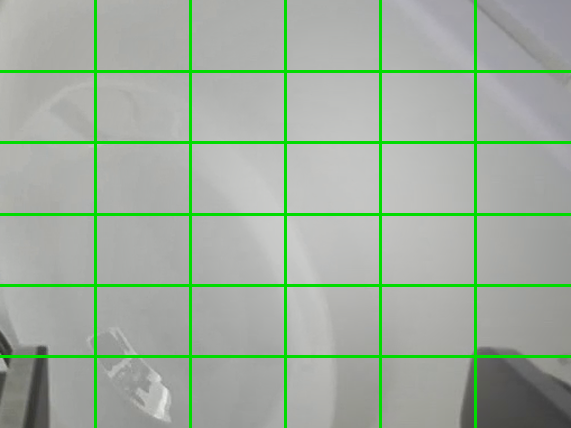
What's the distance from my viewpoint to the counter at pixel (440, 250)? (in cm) About 24.4 centimeters.
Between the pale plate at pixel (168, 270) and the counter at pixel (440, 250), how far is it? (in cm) About 11.2 centimeters.
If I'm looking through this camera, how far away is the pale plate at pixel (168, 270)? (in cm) About 30.9 centimeters.
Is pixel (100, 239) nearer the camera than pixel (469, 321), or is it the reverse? Pixel (469, 321).
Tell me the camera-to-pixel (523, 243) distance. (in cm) About 23.0 centimeters.
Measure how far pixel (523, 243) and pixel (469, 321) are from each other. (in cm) About 2.9 centimeters.
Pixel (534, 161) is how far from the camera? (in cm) About 22.3 centimeters.
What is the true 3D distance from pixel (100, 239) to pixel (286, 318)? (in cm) About 9.7 centimeters.
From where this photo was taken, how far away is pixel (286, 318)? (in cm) About 27.8 centimeters.
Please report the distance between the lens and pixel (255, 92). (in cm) About 26.7 centimeters.
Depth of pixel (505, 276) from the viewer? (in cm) About 23.5 centimeters.
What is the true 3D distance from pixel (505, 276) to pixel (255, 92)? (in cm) About 9.7 centimeters.
